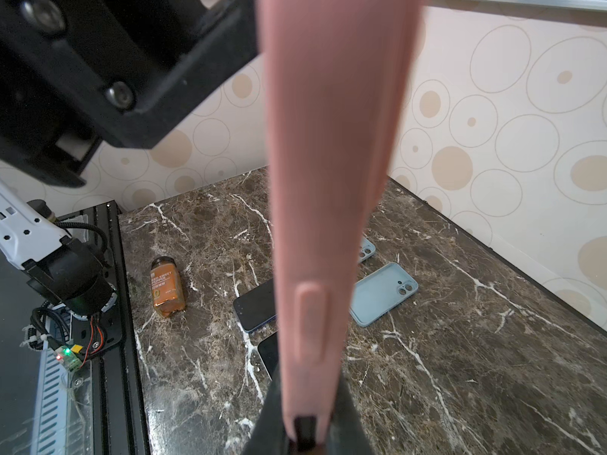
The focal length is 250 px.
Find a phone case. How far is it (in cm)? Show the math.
Pixel: (388, 286)
Edge pixels: (368, 275), (390, 308)
Apparent size = sqrt((390 - 368)^2 + (308 - 275)^2) = 40 px
Actual size: about 7.4 cm
Depth = focal length * actual size / apparent size = 250 * 7.4 / 40 = 46.2 cm
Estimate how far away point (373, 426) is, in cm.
35.7
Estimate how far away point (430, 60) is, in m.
0.597
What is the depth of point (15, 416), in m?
0.356
